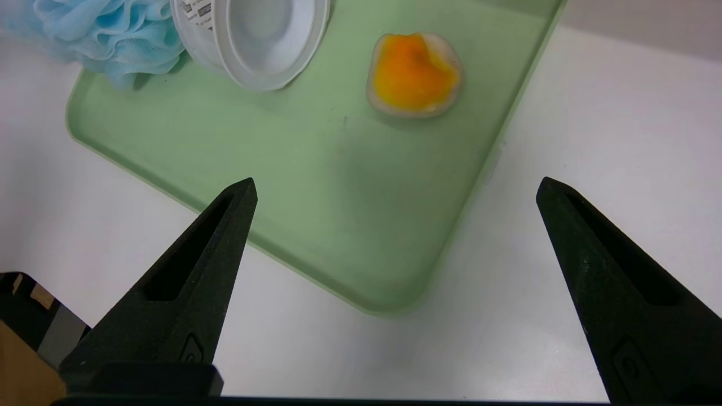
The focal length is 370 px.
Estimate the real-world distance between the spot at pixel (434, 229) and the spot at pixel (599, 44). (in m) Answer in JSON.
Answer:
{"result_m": 0.158}
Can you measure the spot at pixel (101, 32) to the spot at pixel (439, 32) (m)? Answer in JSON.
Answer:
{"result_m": 0.246}
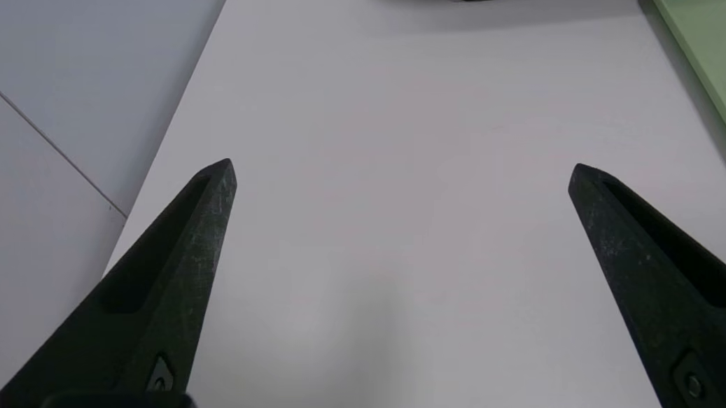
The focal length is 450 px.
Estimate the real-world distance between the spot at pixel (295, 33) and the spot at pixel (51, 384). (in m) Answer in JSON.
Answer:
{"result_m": 0.431}
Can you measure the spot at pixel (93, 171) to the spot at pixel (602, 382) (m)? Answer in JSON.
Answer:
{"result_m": 0.343}
